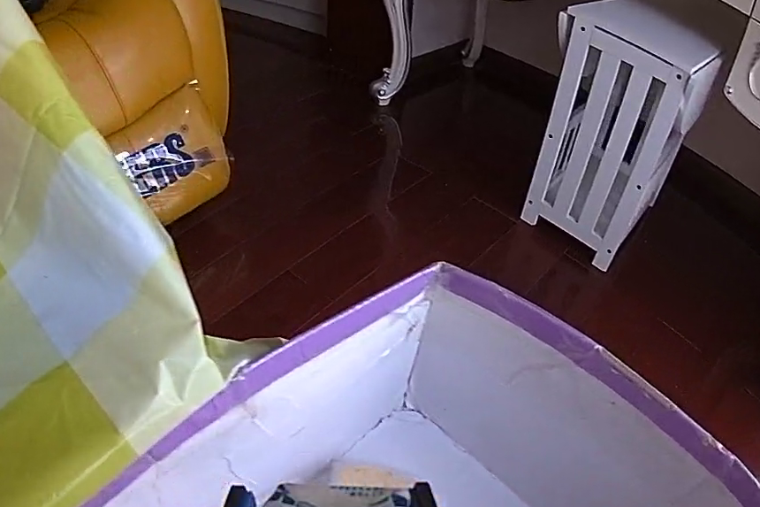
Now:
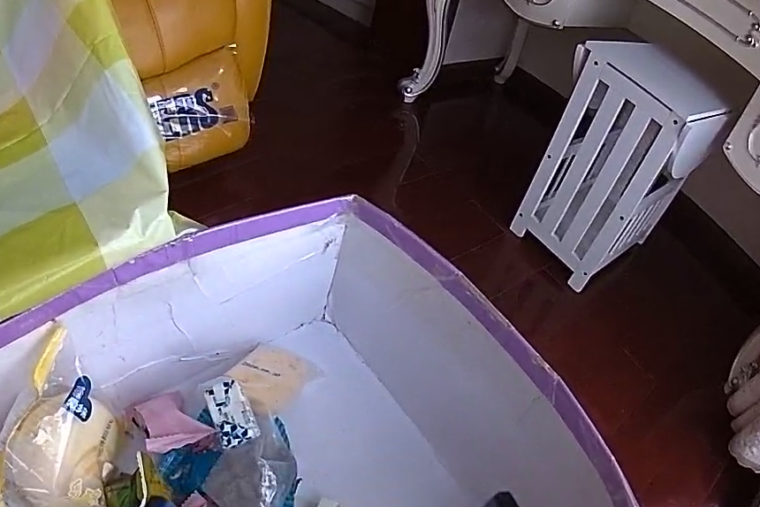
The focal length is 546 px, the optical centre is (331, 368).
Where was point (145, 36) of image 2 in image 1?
[97, 89]
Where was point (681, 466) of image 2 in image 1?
[743, 430]
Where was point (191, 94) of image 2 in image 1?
[160, 143]
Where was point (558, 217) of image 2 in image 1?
[570, 197]
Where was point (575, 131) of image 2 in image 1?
[573, 104]
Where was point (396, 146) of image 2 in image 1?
[382, 154]
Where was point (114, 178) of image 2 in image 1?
[114, 312]
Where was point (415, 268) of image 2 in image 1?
[535, 345]
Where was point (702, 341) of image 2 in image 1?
[732, 293]
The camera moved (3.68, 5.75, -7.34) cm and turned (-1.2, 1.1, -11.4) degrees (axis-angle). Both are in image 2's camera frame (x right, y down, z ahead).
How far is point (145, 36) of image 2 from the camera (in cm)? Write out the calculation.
Same point in image 1: (97, 89)
Lens distortion: too large to triangulate
Depth by eye ≈ 80.5 cm
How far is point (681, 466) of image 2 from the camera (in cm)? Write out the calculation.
Same point in image 1: (743, 430)
Lens distortion: too large to triangulate
Depth by eye ≈ 91.3 cm
